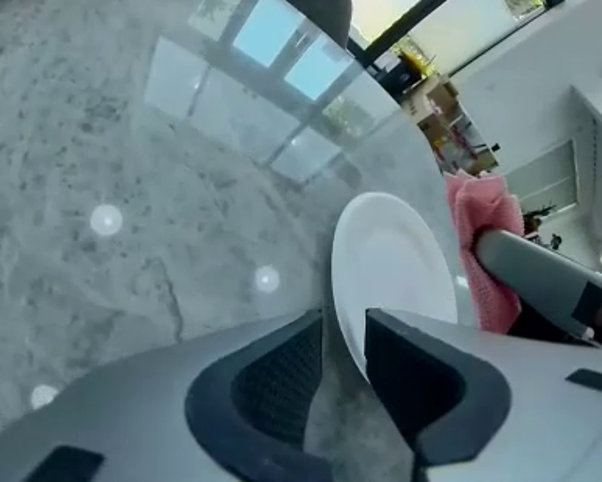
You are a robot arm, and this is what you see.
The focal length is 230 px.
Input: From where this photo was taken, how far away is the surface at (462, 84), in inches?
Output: 80.1 inches
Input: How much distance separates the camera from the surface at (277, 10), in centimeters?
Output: 19.8 centimeters
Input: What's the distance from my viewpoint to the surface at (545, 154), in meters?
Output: 2.623 meters
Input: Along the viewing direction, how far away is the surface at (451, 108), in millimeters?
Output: 2055 millimeters
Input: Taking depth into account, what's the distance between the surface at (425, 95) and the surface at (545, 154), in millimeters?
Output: 3088 millimeters
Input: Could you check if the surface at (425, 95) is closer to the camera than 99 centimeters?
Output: no
